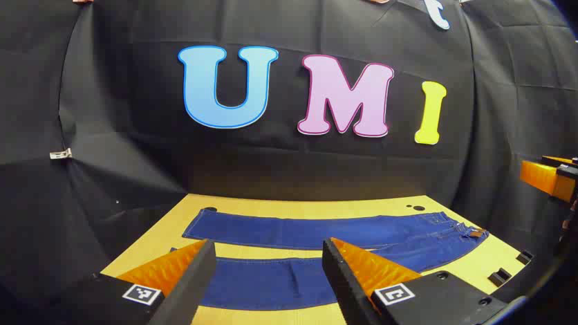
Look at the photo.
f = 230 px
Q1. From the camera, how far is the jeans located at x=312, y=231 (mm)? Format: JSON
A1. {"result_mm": 694}

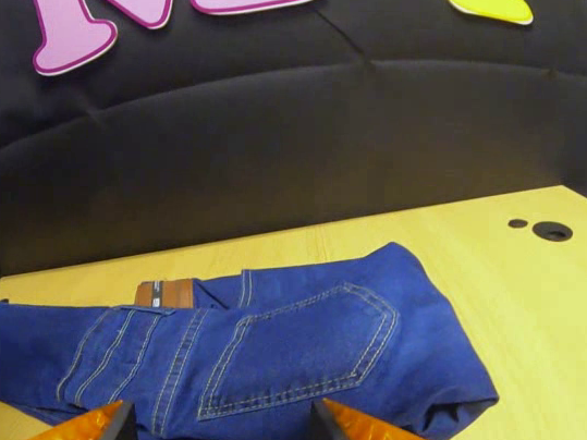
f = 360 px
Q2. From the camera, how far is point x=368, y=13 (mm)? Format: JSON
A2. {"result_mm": 316}

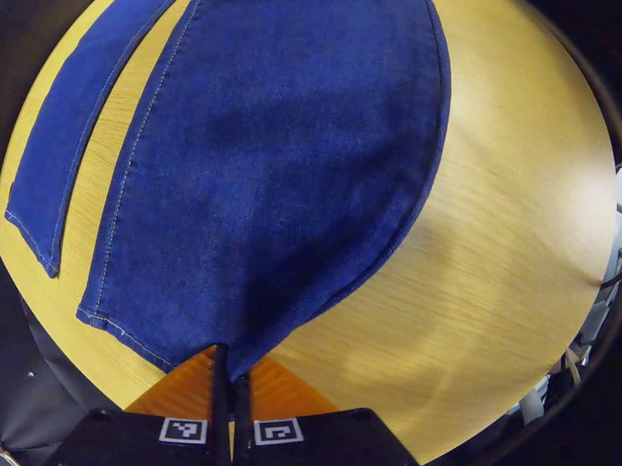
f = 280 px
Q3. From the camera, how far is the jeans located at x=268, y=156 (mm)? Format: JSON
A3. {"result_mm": 131}

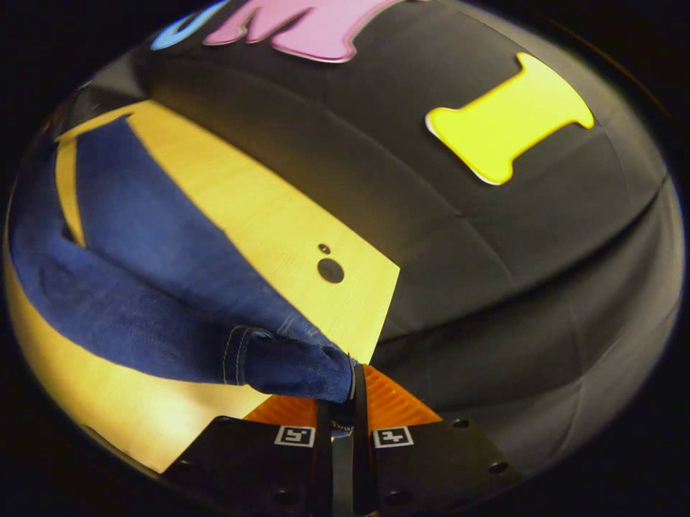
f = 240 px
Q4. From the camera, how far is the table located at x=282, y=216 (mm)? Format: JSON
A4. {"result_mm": 418}

